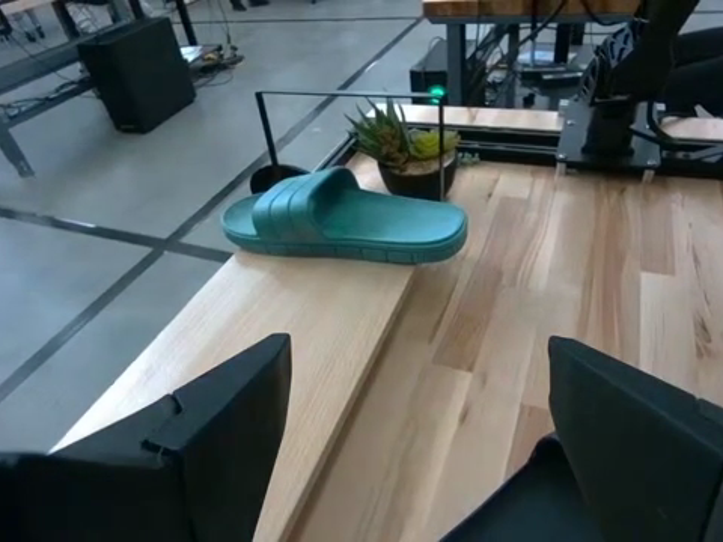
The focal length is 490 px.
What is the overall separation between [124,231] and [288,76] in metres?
2.076

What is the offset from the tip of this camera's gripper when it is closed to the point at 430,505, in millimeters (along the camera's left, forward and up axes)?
(-34, 234, -147)

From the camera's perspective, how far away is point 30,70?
3.056 metres

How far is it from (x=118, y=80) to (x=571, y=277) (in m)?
3.397

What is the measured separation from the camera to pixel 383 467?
369 millimetres

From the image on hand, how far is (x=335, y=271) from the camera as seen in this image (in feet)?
1.605

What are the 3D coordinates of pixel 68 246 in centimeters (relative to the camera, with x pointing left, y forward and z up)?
(138.7, 236.3, 11.7)

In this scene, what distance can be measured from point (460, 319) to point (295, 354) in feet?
0.546

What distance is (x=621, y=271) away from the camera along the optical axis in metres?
0.496

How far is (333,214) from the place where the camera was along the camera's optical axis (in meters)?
0.512

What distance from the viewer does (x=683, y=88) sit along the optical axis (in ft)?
1.772

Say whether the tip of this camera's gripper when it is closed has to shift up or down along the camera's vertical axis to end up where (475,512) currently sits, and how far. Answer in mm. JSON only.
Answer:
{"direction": "down", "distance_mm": 141}

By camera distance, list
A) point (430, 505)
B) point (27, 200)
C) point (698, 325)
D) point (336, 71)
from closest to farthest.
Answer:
point (430, 505) → point (698, 325) → point (27, 200) → point (336, 71)

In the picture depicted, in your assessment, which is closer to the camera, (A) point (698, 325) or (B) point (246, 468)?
(B) point (246, 468)

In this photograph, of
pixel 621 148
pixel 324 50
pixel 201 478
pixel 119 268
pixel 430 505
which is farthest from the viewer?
pixel 324 50

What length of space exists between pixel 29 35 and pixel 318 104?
1.959 metres

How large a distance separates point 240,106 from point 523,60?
6.356 feet

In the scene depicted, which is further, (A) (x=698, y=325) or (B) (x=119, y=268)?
(B) (x=119, y=268)

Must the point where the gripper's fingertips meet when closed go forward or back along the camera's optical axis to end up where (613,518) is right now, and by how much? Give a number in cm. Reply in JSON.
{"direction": "back", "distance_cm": 3.1}

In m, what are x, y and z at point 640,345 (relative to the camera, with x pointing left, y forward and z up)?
(-0.249, 0.421, -0.066)

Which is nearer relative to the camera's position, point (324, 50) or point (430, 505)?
point (430, 505)

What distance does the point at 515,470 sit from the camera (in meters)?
0.353

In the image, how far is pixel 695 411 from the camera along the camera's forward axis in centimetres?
6.8

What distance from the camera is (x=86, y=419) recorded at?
0.393 m

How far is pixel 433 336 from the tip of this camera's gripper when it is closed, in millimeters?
361

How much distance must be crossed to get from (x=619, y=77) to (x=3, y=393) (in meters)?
1.999

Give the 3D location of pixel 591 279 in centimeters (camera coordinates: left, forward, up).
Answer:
(-23.8, 49.3, -0.9)
